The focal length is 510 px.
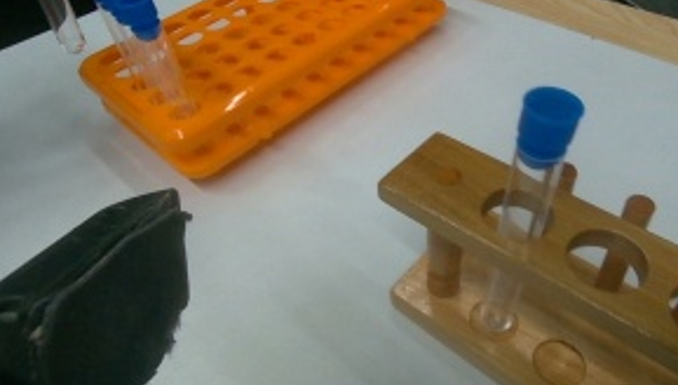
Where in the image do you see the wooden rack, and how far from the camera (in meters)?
(554,287), 0.142 meters

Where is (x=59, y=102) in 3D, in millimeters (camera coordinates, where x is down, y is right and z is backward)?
(-69, -211, -403)

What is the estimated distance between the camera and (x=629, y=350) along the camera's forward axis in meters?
0.192

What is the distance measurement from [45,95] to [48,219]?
0.474 feet

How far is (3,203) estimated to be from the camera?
0.333 m

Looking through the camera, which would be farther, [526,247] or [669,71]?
[669,71]

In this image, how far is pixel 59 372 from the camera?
0.060 metres

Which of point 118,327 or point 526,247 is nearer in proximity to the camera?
point 118,327

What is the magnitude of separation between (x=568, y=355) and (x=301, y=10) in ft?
0.894

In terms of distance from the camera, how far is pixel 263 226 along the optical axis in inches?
11.30

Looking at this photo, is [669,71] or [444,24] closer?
[669,71]

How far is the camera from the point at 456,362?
0.711 feet

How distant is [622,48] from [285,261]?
0.933 ft

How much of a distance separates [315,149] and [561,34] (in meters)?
0.213

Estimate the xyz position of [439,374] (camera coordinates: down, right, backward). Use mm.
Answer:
(77, 43, -215)

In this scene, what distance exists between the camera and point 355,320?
0.239 metres

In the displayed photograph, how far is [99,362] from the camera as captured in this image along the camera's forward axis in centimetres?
6.6

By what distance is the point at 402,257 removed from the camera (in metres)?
0.259
